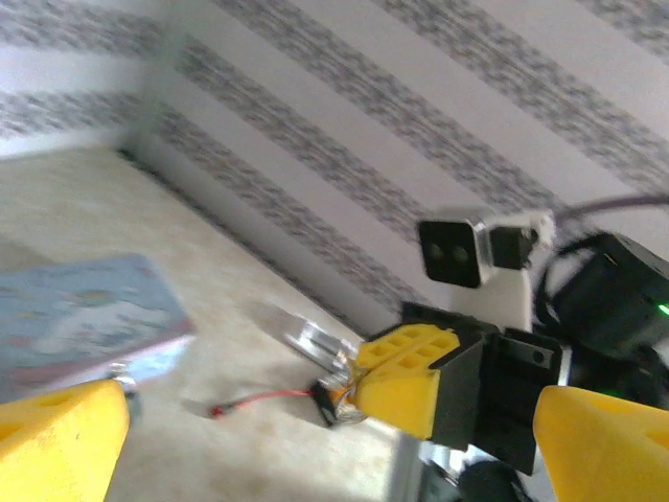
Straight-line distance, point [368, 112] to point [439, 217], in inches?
18.4
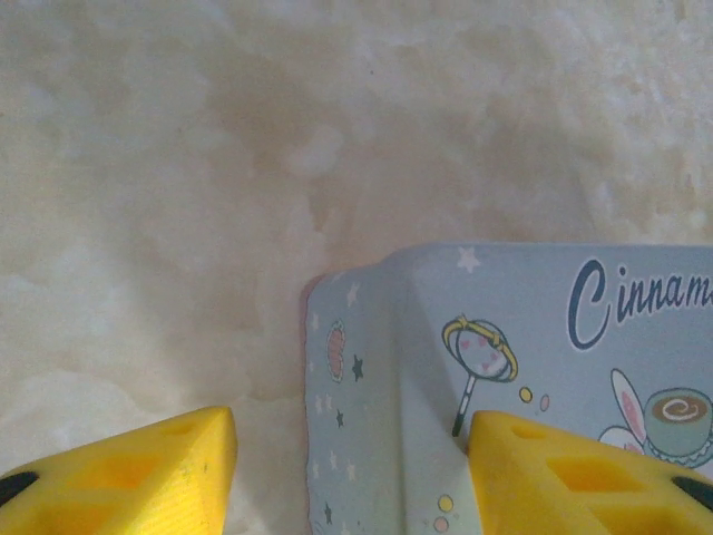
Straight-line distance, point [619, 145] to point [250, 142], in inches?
7.9
